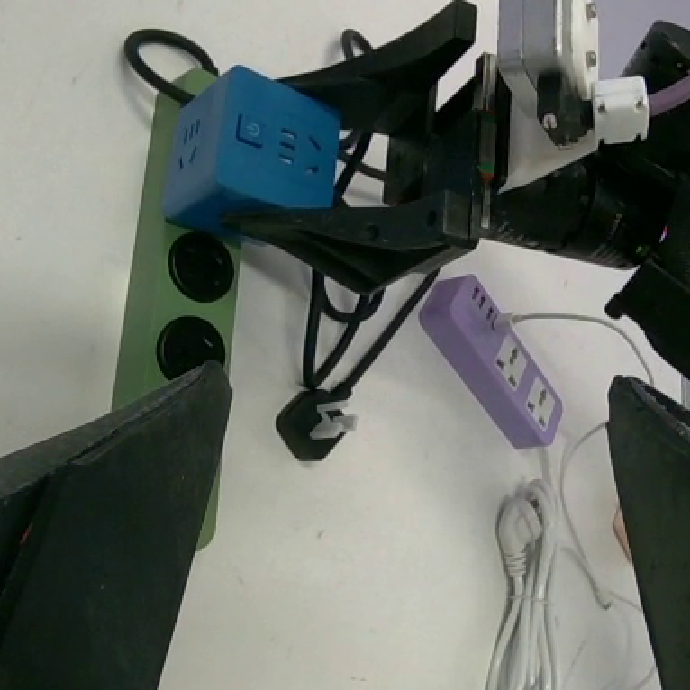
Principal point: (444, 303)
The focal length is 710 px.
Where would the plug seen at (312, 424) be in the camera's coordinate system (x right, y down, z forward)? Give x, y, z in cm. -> [-7.6, 7.0, 40.7]
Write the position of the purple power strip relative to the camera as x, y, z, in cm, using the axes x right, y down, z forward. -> [3.1, 3.6, 53.2]
